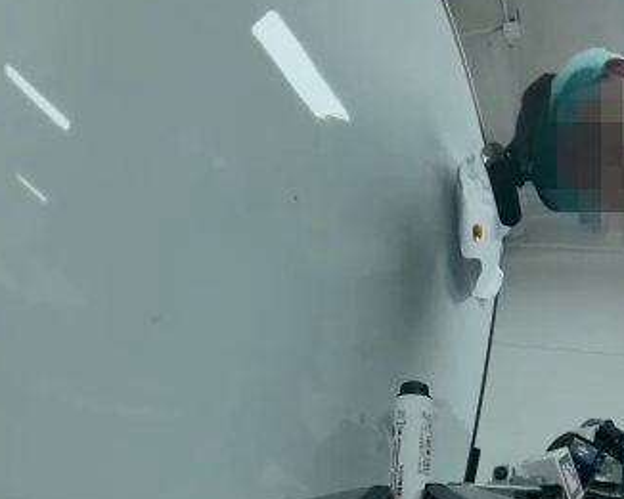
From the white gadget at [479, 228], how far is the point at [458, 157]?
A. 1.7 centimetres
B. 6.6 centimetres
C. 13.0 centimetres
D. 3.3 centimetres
C. 13.0 centimetres
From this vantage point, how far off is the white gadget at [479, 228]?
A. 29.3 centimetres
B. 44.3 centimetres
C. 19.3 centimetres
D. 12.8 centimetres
B. 44.3 centimetres
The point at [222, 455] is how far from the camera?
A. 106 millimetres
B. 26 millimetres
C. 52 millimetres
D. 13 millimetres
A. 106 millimetres
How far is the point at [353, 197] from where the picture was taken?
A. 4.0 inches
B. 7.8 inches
B. 7.8 inches
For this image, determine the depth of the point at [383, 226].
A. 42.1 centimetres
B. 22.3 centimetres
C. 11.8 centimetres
B. 22.3 centimetres
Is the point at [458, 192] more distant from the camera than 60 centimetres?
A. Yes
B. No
B. No
